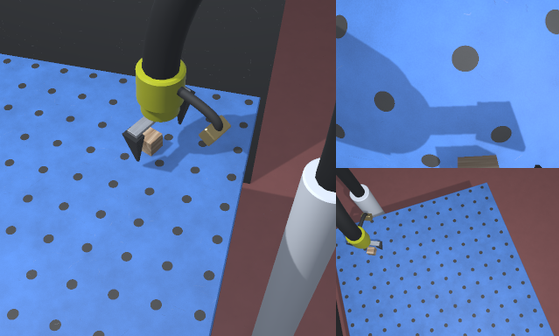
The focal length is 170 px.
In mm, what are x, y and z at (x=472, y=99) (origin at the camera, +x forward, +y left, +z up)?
(103, -15, -9)

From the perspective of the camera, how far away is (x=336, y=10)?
0.287 feet

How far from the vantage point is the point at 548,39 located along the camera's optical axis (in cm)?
8.6

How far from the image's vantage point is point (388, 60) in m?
0.098

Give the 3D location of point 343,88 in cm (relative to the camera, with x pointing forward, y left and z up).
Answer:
(10.6, 7.3, 0.0)

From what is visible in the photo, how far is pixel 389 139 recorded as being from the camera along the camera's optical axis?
0.119 metres

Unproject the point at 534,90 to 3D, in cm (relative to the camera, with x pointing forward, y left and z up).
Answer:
(9.8, -5.4, -0.3)

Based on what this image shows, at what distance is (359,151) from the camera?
127 millimetres

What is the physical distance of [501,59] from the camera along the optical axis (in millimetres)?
93

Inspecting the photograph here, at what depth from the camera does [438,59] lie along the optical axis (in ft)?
0.315

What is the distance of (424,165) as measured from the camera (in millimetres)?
127

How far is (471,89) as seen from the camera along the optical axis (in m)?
0.101
